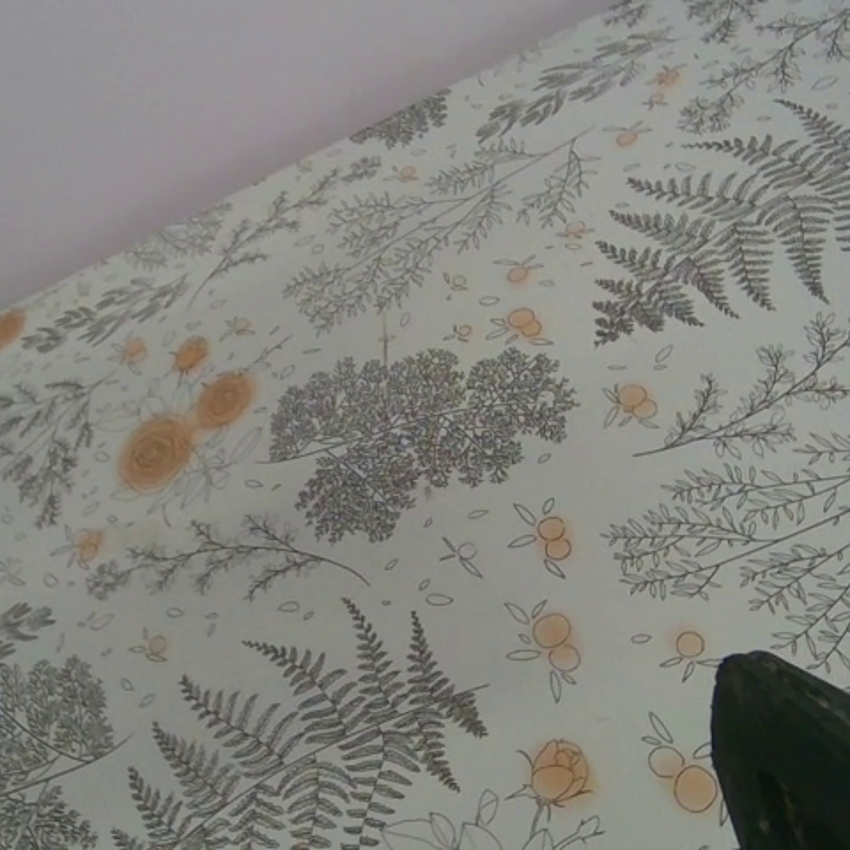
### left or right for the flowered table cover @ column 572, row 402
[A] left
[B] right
[B]

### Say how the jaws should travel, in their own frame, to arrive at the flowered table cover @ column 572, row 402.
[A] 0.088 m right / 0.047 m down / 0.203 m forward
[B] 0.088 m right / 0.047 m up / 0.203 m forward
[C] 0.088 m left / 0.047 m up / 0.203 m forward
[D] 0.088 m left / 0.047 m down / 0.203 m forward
[A]

